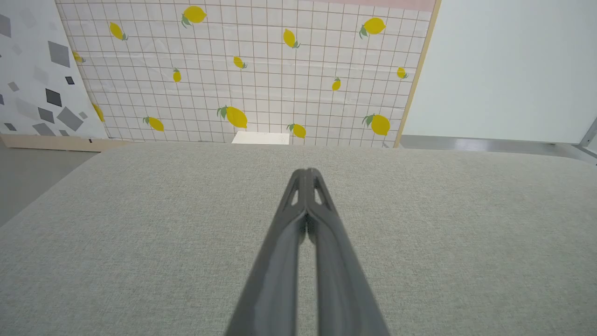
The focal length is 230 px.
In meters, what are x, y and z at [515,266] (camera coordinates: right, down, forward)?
(0.229, 0.113, 0.227)

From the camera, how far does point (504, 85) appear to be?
3.336 feet

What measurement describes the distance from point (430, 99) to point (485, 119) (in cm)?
33.7

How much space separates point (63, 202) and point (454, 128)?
1414 mm

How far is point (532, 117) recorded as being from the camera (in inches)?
43.39

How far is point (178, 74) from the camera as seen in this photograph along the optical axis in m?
0.832

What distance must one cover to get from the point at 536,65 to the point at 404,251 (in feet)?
4.326

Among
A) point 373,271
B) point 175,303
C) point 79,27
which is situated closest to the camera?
point 175,303

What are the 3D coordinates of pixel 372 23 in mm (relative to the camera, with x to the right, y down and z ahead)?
(250, -450, 745)

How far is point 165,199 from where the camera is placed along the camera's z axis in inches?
11.47

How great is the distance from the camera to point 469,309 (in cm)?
19.1

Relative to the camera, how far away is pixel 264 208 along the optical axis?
11.05 inches

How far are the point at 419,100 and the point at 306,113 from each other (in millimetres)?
566

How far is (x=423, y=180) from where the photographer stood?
34.9 centimetres

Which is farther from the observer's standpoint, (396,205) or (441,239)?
(396,205)

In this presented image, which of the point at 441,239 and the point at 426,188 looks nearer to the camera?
the point at 441,239

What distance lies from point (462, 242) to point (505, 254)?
0.045 metres

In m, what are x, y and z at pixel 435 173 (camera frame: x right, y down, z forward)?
(0.226, 0.024, 0.369)

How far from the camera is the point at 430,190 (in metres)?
0.328

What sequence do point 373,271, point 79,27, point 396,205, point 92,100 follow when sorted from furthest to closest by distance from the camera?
point 92,100 > point 79,27 > point 396,205 > point 373,271

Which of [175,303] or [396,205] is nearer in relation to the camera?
[175,303]

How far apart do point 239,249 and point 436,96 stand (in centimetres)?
115.1

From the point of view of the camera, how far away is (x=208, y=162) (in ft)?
1.220
